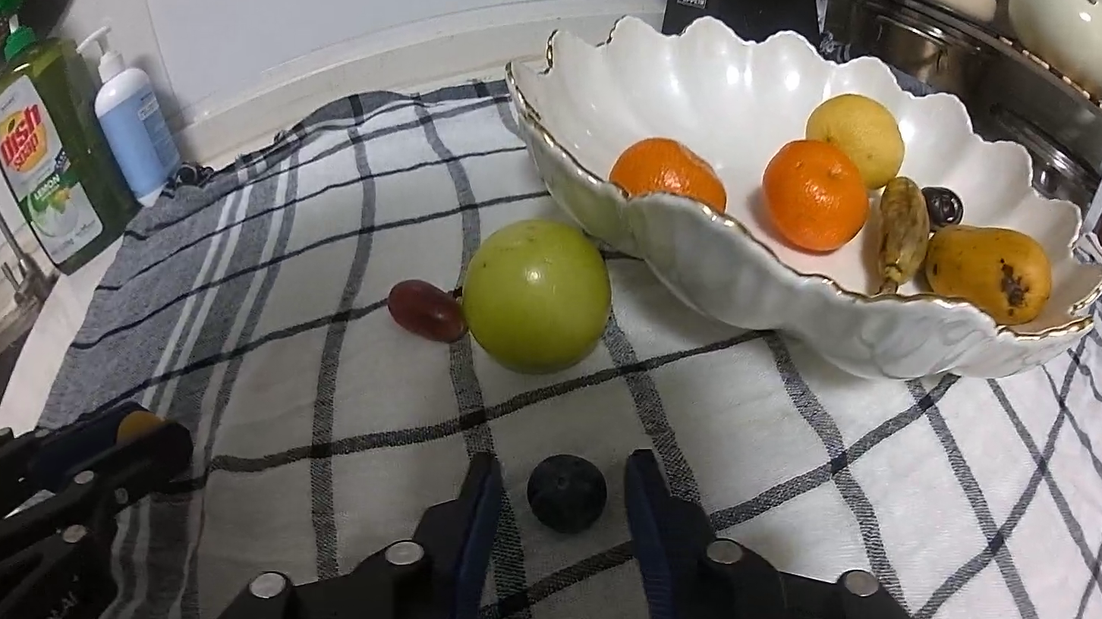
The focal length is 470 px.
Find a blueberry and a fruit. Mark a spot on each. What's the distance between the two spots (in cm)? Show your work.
Blueberry: pixel (565, 491), depth ≈ 11.6 cm
Fruit: pixel (536, 290), depth ≈ 13.3 cm
Offset across the image ≈ 5.4 cm
Depth offset = 13.3 − 11.6 = 1.7 cm
Straight-line distance = √(offset across the image² + depth offset²) = √(5.4² + 1.7²) = 5.7 cm
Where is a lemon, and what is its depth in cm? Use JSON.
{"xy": [851, 122], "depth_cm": 18.2}
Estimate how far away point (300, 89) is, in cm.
34.3
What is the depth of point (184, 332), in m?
0.182
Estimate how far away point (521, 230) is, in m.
0.141
